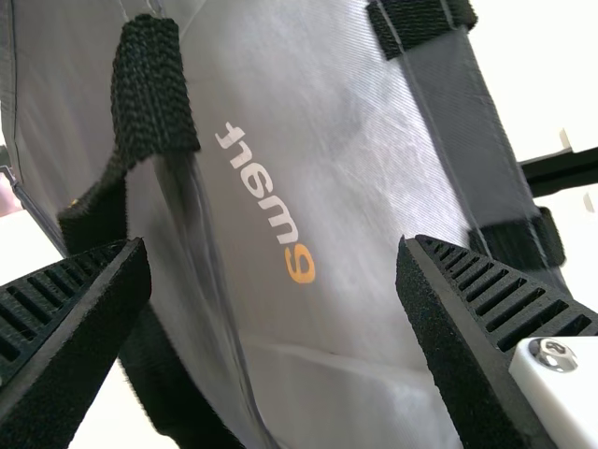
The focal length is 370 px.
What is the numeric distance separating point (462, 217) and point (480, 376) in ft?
0.436

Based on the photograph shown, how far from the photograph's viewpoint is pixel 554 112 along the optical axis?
1.151ft

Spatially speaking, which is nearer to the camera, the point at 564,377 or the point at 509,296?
the point at 564,377

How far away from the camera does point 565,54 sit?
32.9 cm

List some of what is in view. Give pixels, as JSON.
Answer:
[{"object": "handle strap", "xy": [154, 94]}]

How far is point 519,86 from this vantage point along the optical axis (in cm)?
36.3

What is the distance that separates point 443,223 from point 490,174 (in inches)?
1.43

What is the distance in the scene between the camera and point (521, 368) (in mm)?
60

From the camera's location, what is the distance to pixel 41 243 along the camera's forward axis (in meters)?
0.382

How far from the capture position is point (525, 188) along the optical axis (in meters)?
0.157

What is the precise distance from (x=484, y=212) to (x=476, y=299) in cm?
10.6

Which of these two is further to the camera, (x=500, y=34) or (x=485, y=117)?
(x=500, y=34)

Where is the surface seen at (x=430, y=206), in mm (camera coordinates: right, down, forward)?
(69, -9, 193)

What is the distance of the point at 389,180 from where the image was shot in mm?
202

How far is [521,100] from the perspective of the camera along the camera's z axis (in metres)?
0.367

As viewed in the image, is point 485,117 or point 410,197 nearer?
point 485,117

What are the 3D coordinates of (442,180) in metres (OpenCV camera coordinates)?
(0.072, -0.022, 0.184)

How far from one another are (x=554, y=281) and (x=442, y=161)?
0.242 feet
